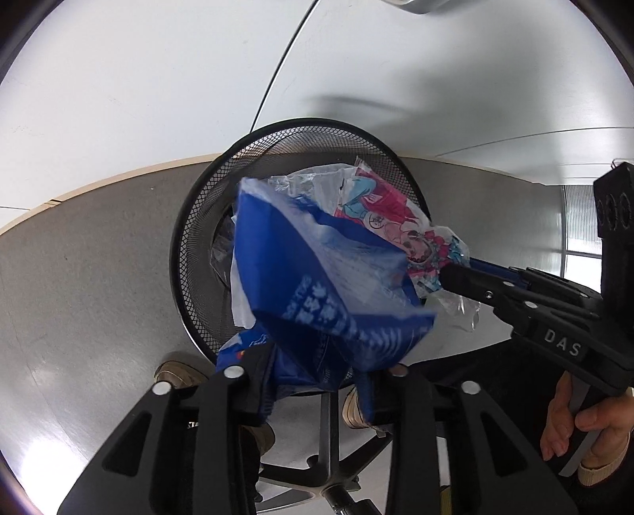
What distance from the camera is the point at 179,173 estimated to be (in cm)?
34.1

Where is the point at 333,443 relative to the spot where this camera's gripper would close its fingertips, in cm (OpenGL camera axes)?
(2.8, -28.1, -21.4)

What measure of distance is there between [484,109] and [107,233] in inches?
22.08

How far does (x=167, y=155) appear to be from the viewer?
0.23 metres

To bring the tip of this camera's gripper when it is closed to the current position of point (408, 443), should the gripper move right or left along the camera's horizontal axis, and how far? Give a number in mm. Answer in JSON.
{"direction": "right", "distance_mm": 23}

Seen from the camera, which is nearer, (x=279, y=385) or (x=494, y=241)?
(x=279, y=385)

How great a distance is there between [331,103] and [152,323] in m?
0.44

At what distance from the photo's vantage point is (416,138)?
29.2 cm

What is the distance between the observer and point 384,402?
66 millimetres

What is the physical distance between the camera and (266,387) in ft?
0.24

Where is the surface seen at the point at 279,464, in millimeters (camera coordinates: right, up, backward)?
(-102, -547, -496)

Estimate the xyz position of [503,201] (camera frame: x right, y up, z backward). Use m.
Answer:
(0.636, 0.211, -0.633)

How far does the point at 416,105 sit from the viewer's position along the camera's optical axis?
0.18m

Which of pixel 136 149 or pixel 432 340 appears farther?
pixel 432 340

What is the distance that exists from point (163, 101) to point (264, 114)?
93 mm

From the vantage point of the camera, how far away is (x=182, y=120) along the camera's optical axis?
160mm

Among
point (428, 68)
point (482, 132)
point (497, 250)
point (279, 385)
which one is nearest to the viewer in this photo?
point (279, 385)

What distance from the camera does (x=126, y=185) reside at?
0.31m

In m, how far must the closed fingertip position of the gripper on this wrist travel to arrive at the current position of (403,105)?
0.21

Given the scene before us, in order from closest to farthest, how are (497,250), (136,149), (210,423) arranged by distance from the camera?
(210,423) < (136,149) < (497,250)

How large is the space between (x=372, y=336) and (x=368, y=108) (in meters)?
0.21

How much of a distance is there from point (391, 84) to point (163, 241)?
1.297 ft

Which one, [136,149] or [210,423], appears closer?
[210,423]

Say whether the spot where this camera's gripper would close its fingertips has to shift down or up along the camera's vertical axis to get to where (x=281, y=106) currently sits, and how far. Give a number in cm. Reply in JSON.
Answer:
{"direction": "up", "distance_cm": 17.1}

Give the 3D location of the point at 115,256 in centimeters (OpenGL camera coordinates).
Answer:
(-35.4, 1.2, -32.1)

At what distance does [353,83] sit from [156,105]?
0.487 ft

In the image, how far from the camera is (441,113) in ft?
0.63
